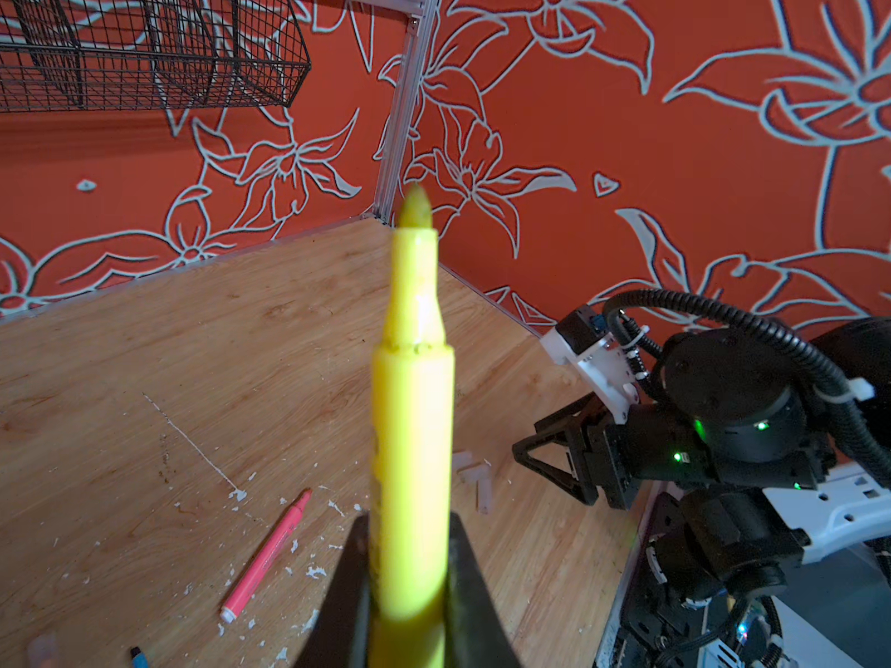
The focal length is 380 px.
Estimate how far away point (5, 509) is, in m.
0.34
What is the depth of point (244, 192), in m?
0.66
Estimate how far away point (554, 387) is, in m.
0.62
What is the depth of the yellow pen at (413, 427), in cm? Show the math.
Actual size ≈ 1.3 cm
Edges: (374, 427), (451, 428)
Size in the image = √((451 − 374)² + (428 − 427)²) = 77 px
Depth = focal length × actual size / size in the image = 380 × 1.3 / 77 = 6.4 cm
